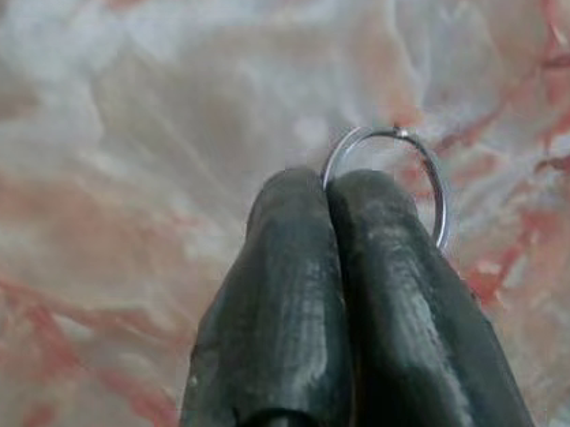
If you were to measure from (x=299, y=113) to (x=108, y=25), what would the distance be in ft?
0.384

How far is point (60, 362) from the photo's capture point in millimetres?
362

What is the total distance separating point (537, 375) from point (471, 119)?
36.2cm

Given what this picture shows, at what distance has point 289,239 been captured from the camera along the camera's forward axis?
6.8 centimetres

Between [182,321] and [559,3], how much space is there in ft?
1.067

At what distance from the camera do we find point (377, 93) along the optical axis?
32.9cm

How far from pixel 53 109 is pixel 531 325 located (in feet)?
1.555

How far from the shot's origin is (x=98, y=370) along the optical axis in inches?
14.83

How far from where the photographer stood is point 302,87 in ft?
1.015

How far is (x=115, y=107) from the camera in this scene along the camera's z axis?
0.279 meters

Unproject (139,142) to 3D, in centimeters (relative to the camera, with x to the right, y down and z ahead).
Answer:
(-8.0, -3.8, 29.4)

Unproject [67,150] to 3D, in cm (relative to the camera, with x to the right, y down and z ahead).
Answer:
(-11.5, -3.3, 28.4)

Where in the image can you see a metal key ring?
(396,133)

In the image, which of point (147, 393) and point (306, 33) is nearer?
point (306, 33)

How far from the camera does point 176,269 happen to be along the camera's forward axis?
1.153 feet

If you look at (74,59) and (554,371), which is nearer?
(74,59)

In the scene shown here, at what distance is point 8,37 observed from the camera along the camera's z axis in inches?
9.59

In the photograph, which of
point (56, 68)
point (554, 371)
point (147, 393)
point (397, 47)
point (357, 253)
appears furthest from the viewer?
point (554, 371)
